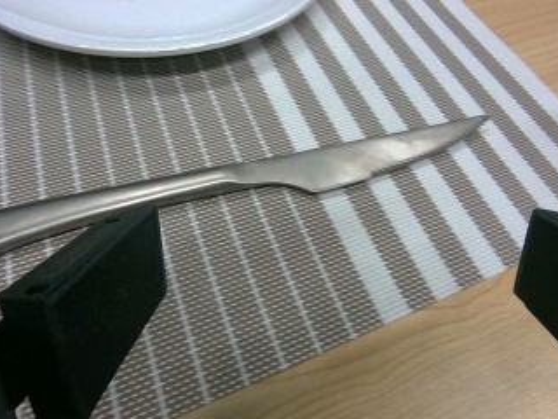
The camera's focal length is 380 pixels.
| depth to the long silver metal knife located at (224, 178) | 0.152 m. |
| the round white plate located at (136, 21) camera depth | 0.199 m. |
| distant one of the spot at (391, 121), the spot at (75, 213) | The spot at (391, 121). |
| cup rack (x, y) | Can't see any cup rack. |
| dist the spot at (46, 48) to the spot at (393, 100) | 0.174 m. |
